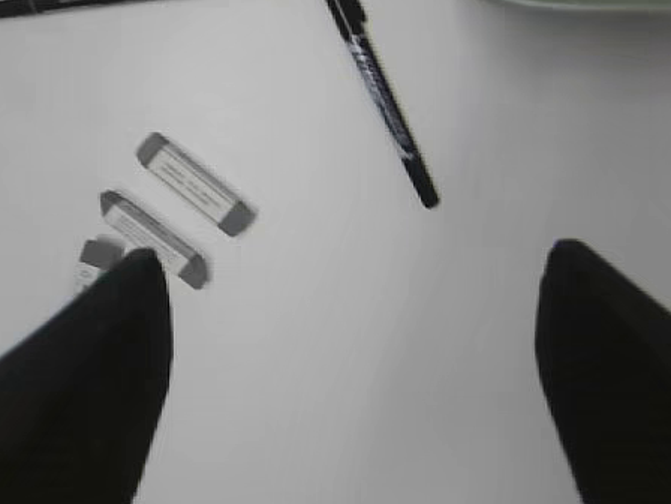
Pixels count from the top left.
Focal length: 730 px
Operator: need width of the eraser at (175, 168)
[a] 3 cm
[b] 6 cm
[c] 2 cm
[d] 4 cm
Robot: c
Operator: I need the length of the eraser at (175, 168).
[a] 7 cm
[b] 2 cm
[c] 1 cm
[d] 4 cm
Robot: a
